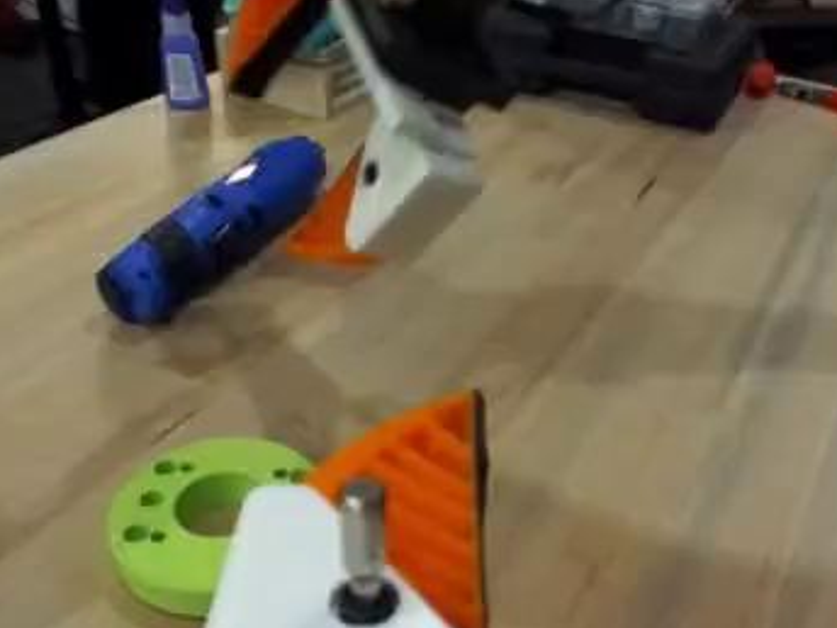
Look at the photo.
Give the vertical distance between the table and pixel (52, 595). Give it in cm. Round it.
It's 0 cm up.
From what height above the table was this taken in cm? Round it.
It's 29 cm up.
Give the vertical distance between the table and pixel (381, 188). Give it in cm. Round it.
It's 13 cm up.
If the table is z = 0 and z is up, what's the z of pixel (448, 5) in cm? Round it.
It's 19 cm up.
